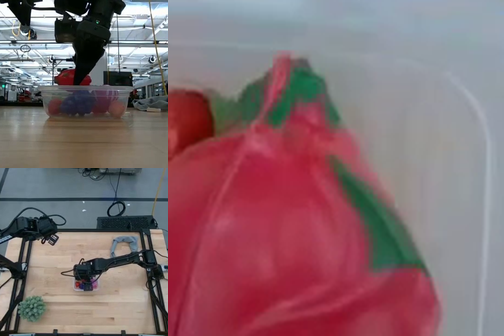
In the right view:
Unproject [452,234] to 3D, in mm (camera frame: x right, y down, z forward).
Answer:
(26, 16, 178)

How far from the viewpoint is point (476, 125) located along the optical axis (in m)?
0.181

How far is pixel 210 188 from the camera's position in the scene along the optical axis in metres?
0.081

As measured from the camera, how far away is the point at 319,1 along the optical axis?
0.176 metres

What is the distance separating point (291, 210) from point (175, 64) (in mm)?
97

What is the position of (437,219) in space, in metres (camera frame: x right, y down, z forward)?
(0.023, 0.013, 0.177)

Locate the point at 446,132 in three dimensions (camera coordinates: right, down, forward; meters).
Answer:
(0.025, -0.008, 0.180)

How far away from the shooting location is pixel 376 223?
8.7 centimetres

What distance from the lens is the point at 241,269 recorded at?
0.078 meters

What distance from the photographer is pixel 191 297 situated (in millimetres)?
76

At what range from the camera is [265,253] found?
7.9 cm

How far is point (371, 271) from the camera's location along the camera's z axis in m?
0.084

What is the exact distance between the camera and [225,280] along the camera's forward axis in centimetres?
7.7
